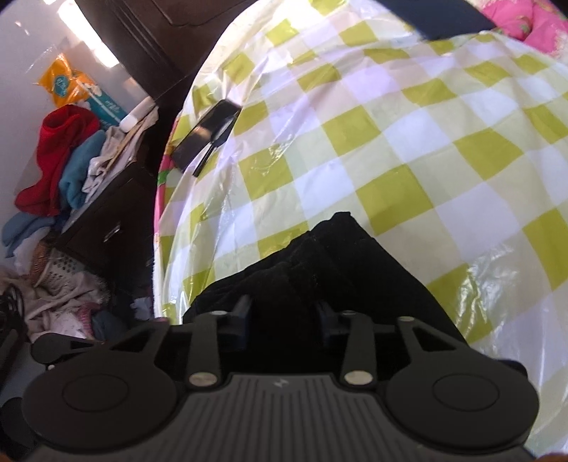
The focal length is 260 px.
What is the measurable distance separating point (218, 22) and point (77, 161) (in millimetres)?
550

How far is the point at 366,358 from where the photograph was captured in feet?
0.213

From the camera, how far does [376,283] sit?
0.434 ft

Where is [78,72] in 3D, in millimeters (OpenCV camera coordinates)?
(-649, -556, 566)

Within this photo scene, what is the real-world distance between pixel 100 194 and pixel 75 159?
17.8 centimetres

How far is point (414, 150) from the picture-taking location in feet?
0.685

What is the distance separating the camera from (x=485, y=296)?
5.23 inches

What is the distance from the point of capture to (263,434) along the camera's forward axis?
0.135ft

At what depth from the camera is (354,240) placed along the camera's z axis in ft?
0.486

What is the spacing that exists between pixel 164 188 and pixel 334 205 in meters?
0.321

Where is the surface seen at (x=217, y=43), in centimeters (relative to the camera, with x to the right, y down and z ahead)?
(-13.1, -44.0, 46.9)

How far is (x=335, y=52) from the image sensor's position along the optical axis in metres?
0.321

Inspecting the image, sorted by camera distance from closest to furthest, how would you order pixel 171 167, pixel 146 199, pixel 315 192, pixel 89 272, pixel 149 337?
pixel 149 337, pixel 315 192, pixel 171 167, pixel 146 199, pixel 89 272

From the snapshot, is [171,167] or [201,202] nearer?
[201,202]

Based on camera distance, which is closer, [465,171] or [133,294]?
[465,171]

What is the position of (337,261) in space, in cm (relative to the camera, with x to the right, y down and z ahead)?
(3.4, 1.1, 14.6)

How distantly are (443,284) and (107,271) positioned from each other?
1022 millimetres

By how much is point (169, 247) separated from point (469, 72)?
47.3 cm

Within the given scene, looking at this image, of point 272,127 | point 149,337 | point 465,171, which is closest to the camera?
point 149,337

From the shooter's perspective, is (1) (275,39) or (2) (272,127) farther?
(1) (275,39)

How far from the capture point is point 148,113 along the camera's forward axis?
65.8 cm

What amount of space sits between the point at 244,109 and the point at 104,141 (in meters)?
0.563

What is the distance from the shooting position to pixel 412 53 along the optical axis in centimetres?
26.3
